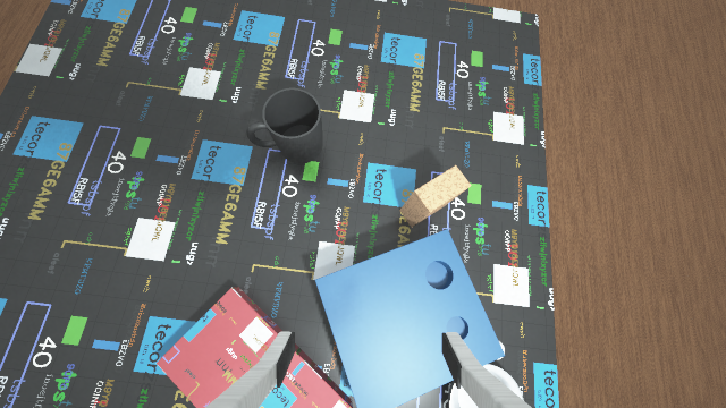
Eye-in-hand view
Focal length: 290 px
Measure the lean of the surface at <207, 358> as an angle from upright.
90°
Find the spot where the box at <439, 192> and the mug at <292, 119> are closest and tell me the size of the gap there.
15.1 centimeters
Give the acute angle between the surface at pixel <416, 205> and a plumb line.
0°
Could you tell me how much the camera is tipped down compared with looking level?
74°
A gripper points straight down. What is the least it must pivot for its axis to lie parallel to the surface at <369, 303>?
90°
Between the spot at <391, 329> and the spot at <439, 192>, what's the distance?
16.9 centimeters
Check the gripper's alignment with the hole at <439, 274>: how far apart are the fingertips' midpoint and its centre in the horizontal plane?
10.9 centimeters
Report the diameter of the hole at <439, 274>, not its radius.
3.4 centimeters
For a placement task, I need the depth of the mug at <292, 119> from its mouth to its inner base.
8.4 centimeters
